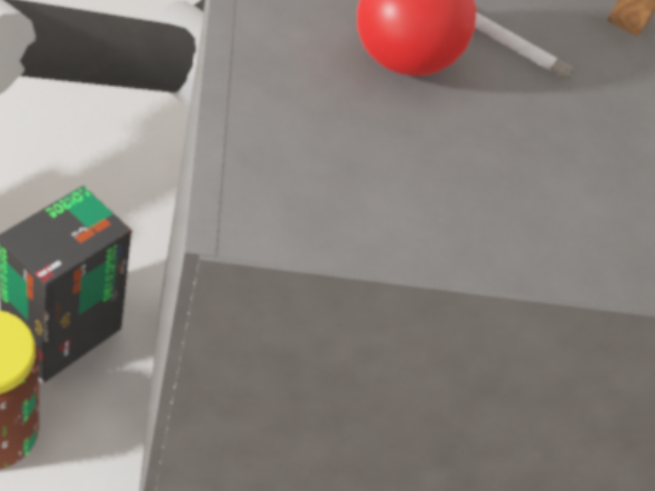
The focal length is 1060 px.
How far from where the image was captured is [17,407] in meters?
0.91

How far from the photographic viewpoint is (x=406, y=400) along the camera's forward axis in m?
0.70

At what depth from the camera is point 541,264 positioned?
639 millimetres

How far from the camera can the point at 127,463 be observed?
40.09 inches

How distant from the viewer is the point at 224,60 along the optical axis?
693 mm

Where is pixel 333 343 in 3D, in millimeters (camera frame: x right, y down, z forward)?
(4, 60, 652)

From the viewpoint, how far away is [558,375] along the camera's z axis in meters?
0.68

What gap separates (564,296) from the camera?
627mm

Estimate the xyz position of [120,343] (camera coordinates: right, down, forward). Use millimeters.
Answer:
(-217, 103, 1100)

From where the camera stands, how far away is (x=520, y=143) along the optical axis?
0.70 m

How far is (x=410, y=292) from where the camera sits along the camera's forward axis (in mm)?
612
